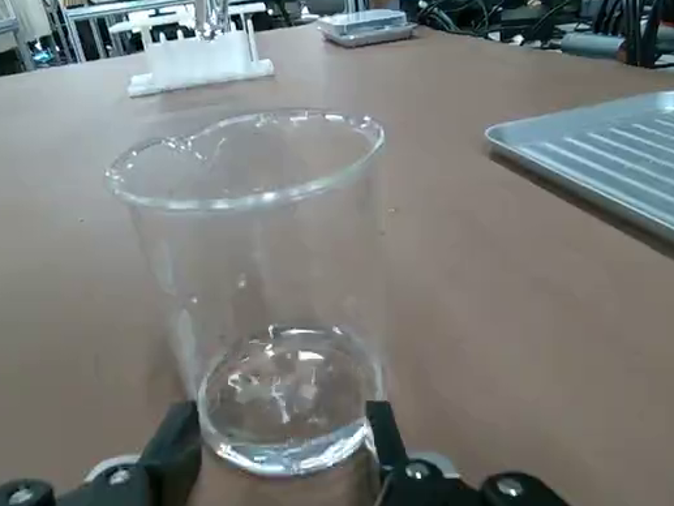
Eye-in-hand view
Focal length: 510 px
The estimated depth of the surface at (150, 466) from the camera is 0.111 m.
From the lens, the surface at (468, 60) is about 0.700 m away.
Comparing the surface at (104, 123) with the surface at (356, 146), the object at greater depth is the surface at (104, 123).
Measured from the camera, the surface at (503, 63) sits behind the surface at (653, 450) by 0.498 m.
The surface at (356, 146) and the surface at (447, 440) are 0.103 m apart.
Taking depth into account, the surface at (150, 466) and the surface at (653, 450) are 0.146 m apart.
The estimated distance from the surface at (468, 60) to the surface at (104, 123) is 0.493 m.
